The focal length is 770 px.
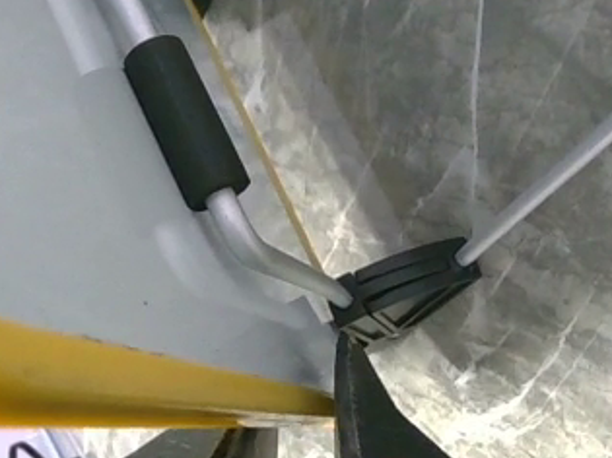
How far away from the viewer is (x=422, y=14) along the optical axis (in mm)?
209

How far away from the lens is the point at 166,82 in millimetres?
142

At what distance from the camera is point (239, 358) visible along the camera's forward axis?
11.7 cm

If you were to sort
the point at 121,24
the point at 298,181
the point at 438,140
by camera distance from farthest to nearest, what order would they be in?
the point at 298,181, the point at 438,140, the point at 121,24

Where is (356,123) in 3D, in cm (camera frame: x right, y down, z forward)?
(1.6, -3.4, 24.5)

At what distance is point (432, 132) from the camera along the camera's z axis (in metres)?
0.22

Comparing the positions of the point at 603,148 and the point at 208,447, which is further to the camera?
the point at 603,148

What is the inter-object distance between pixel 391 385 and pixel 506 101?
0.11 m

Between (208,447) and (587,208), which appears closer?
(208,447)

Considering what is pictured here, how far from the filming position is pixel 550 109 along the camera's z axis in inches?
7.06

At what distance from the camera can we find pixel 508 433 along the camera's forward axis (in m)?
0.21

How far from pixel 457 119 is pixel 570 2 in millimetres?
46

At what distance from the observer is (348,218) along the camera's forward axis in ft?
0.85

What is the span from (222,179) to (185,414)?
0.06m

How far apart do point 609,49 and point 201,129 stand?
89mm

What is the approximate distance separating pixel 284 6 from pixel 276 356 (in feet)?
0.54

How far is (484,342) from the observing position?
0.21 m

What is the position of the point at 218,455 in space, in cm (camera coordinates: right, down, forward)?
(-1.0, 2.7, 9.1)

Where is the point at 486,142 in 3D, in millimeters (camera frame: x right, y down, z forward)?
(47, -23, 199)

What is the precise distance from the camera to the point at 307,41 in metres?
0.26

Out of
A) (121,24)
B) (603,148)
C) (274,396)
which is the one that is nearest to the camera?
(274,396)

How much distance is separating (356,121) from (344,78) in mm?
14

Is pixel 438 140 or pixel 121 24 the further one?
pixel 438 140
